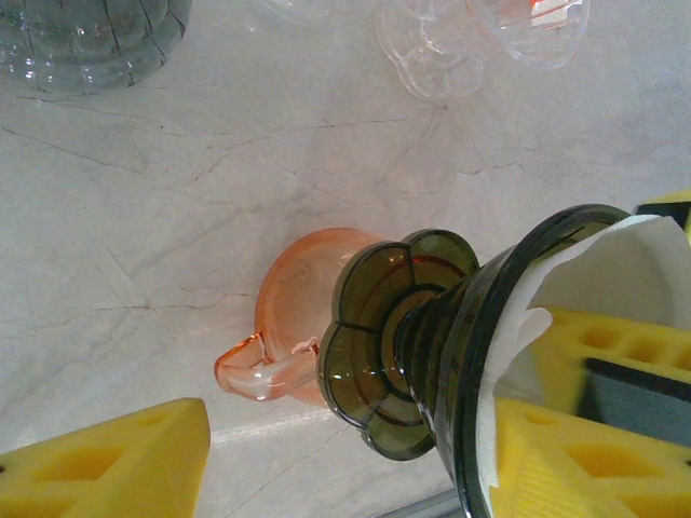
(1) If I drew a straight line from point (356, 19) to point (523, 29), how long would it be?
A) 28.8 cm B) 9.2 cm C) 16.3 cm
Solution: C) 16.3 cm
(2) Please tell me whether point (514, 112) or point (356, 19) is farther from the camera.
A) point (514, 112) B) point (356, 19)
Solution: A) point (514, 112)
(3) Camera-wise, point (523, 29) or point (419, 40), which is closer?
A) point (419, 40) B) point (523, 29)
Solution: A) point (419, 40)
(4) How far is point (514, 112) away from point (330, 453)?
A) 16.6 cm B) 51.4 cm C) 29.2 cm
Solution: C) 29.2 cm
(5) Guess how far point (330, 453) is from the lens.
A) 12.5 cm B) 26.4 cm
Solution: B) 26.4 cm
(6) Looking at this photo, what's the depth of point (204, 190)?
A) 31.5 cm B) 22.4 cm
Solution: B) 22.4 cm
